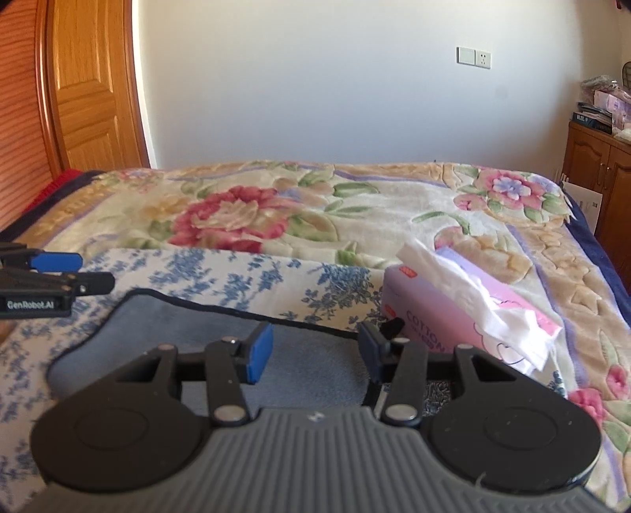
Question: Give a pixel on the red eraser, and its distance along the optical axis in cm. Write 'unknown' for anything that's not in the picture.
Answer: unknown

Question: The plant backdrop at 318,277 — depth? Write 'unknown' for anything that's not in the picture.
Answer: unknown

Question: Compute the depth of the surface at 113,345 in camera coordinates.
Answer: Estimated at 23.9cm.

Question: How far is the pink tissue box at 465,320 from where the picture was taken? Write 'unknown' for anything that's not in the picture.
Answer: Approximately 19.7cm.

